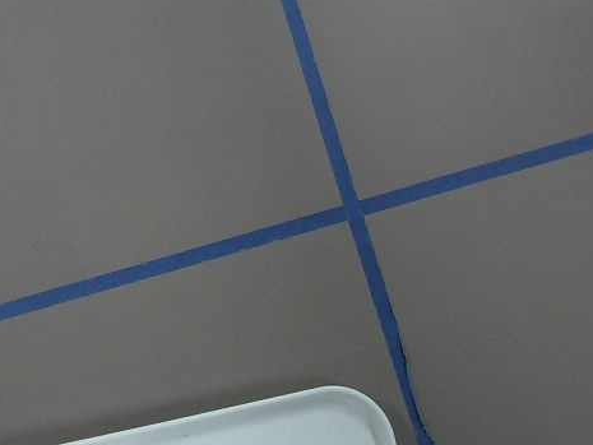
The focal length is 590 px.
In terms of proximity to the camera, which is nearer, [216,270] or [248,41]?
[216,270]

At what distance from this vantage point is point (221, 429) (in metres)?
0.344

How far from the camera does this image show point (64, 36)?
1.279 feet

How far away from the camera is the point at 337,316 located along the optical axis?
356 millimetres

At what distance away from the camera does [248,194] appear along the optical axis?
37.0 cm

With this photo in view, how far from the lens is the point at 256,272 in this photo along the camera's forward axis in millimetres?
361

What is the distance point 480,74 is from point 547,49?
4.6 cm

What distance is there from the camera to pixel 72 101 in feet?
1.253

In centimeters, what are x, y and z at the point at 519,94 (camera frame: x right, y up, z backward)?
(14.0, 8.0, -37.9)

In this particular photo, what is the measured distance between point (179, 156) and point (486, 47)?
20.7cm

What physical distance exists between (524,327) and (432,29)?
0.639 feet

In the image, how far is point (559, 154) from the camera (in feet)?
1.219

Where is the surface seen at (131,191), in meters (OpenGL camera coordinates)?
(-0.103, 0.019, -0.371)

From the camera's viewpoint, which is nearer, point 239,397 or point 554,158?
point 239,397

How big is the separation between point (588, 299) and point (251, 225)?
20.7cm

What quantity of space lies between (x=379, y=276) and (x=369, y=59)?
0.139m

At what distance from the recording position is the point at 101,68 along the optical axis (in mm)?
386

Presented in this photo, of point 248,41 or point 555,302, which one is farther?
point 248,41

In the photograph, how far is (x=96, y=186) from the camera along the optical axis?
0.372 m

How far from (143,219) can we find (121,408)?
115mm

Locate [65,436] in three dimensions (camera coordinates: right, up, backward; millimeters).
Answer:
(-137, -127, -345)
